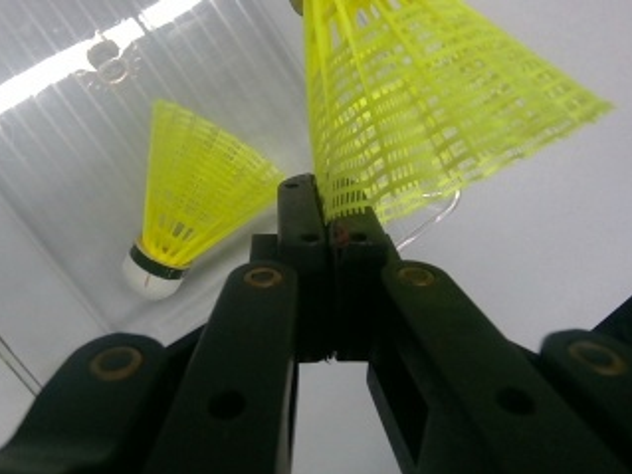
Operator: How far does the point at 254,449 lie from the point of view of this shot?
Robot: about 5 cm
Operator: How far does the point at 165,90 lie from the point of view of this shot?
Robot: about 20 cm
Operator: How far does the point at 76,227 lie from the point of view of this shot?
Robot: about 20 cm
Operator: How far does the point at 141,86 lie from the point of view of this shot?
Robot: about 20 cm
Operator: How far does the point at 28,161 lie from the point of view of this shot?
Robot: about 19 cm
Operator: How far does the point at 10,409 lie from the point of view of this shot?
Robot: about 20 cm
